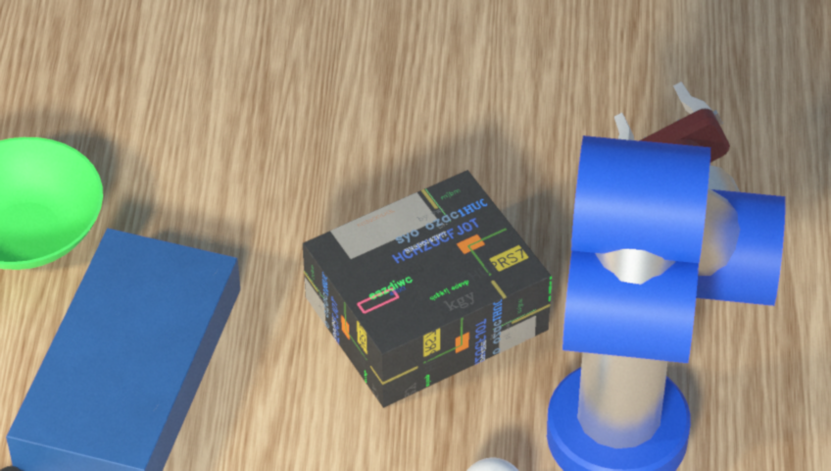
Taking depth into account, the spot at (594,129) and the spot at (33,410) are 2 ft apart.
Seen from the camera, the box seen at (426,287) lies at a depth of 7 ft.
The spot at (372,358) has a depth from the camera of 7 ft.
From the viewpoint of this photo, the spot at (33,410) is 7 ft away.
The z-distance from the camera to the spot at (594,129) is 8 ft.
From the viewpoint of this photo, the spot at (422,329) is 7 ft away.
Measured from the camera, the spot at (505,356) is 7 ft away.
